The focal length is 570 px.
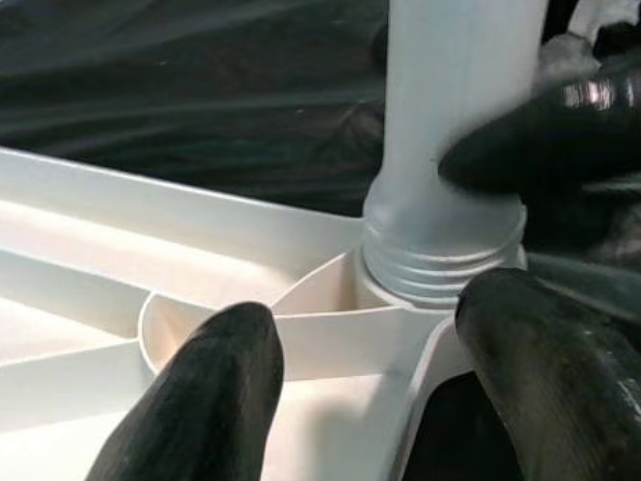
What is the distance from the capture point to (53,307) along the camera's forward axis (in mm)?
200

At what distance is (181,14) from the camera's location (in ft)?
1.375

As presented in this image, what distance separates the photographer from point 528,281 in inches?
3.72

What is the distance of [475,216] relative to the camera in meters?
0.137

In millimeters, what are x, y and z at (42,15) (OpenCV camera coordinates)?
(-221, -178, 443)

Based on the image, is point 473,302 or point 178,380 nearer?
point 178,380

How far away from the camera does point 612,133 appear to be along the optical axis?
0.113 meters

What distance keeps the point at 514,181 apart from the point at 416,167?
0.022 metres

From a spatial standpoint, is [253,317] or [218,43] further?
[218,43]

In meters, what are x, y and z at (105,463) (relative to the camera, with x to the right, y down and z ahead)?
(-0.025, 0.026, 0.064)

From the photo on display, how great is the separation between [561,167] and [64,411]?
0.145 m

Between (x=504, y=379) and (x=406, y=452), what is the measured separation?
72 mm

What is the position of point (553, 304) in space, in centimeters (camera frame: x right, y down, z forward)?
(3.3, 0.9, 8.0)

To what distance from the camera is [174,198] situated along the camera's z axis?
20.5cm

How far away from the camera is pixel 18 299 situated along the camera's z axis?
0.677ft

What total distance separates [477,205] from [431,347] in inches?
1.55

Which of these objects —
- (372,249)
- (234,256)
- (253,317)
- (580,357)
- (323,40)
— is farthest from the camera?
(323,40)

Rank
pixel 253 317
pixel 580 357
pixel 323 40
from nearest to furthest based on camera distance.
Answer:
pixel 580 357, pixel 253 317, pixel 323 40

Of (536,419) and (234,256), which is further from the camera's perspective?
(234,256)

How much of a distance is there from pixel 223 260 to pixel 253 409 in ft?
0.442

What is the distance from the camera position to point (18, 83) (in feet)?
1.179

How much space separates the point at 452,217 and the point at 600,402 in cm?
7.8

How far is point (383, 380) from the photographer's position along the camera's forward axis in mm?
161
